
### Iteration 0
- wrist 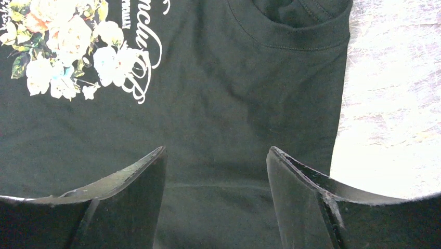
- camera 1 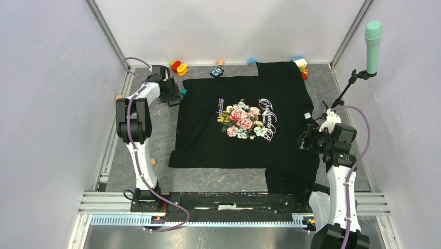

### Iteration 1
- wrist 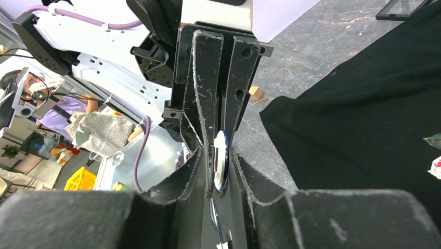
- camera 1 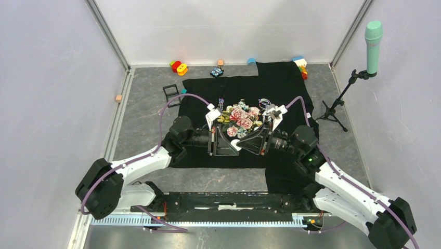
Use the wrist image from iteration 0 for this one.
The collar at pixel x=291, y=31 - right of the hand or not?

Yes

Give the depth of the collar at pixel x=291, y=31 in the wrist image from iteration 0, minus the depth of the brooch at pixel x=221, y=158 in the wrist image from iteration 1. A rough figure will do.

56 mm

